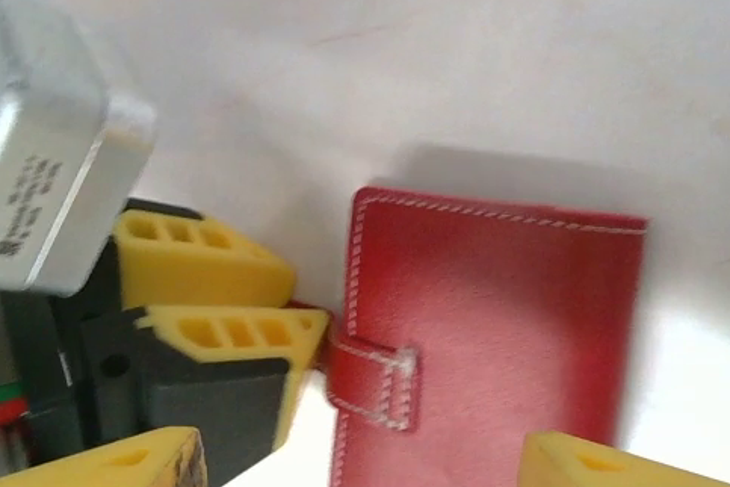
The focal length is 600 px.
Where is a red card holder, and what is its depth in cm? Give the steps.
Pixel: (482, 330)
Edges: (328, 377), (613, 421)
Size in pixels = √((613 - 328)² + (421 - 377)²) = 288 px
True size ≈ 7.6 cm
Depth = focal length × true size / size in pixels = 600 × 7.6 / 288 = 15.8 cm
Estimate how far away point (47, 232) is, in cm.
10.2
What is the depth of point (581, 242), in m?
0.133
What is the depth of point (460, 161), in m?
0.164
